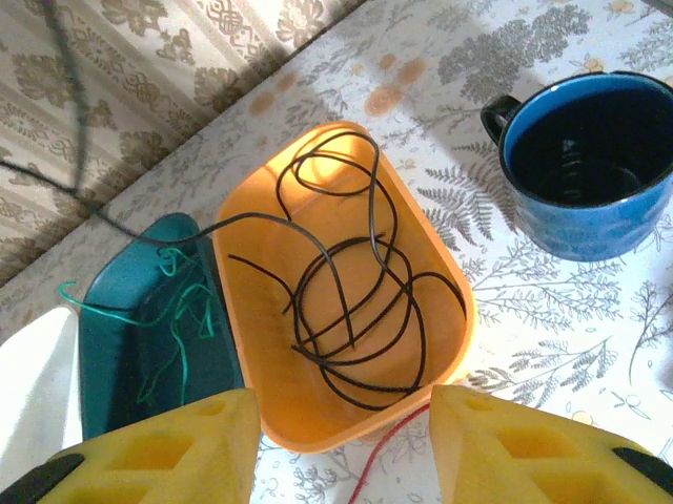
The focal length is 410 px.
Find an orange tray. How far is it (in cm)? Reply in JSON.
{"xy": [264, 368], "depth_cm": 30.2}
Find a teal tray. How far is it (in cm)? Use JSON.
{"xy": [117, 358], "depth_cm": 41.1}
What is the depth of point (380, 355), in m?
0.311
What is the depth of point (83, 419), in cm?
34.6
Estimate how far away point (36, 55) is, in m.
0.458
